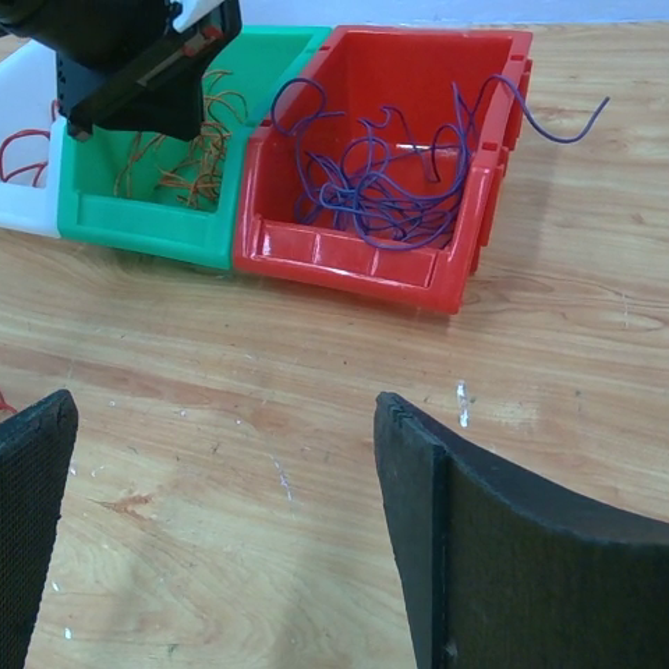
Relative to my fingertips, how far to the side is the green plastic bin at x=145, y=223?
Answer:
Lining my fingers up with the green plastic bin at x=145, y=223 takes a sideways move of 0.054 m to the left.
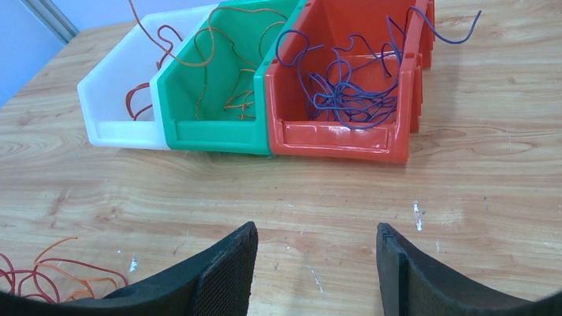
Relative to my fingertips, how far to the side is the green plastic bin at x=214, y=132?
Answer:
Lining my fingers up with the green plastic bin at x=214, y=132 takes a sideways move of 0.104 m to the left.
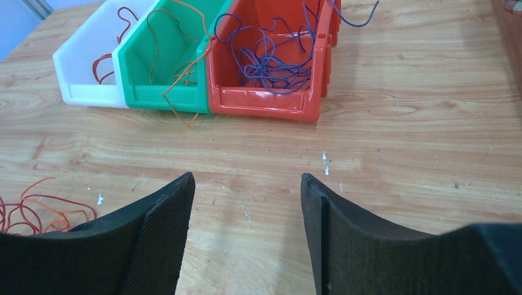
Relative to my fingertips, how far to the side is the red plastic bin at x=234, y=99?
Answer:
Lining my fingers up with the red plastic bin at x=234, y=99 takes a sideways move of 0.020 m to the left.
